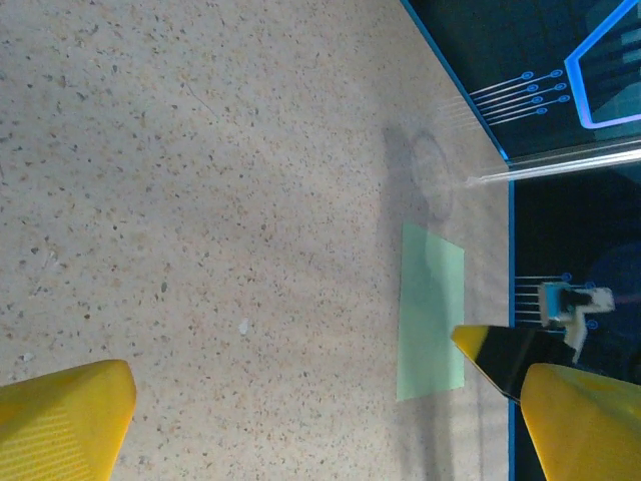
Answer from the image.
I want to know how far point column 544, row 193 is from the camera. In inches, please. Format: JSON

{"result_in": 34.0}

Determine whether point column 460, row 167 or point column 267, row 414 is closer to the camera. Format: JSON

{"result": "point column 267, row 414"}

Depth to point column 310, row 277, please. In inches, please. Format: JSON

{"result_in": 12.4}

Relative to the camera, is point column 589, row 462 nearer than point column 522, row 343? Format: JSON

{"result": true}

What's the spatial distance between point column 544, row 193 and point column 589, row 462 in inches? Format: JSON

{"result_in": 36.3}

